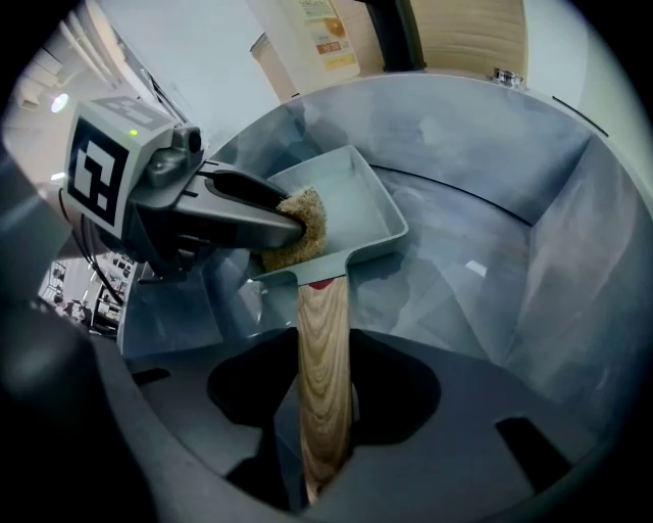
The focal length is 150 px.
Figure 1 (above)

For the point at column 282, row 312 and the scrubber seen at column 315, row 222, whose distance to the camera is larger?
point at column 282, row 312

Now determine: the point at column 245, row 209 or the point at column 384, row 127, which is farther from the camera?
point at column 384, row 127

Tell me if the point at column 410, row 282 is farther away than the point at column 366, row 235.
No

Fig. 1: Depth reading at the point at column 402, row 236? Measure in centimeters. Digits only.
11.7

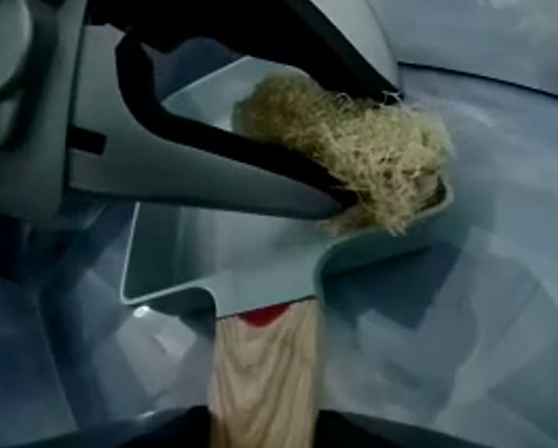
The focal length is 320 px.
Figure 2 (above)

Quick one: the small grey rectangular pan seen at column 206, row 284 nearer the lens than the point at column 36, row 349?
Yes

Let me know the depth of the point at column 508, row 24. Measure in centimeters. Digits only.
14.5

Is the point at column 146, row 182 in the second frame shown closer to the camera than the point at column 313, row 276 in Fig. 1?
Yes

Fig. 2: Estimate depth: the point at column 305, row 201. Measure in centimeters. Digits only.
10.9

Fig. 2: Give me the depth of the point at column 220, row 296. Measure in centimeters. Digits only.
12.2

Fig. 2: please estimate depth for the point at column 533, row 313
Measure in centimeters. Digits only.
10.7

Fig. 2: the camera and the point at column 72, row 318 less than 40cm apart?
Yes

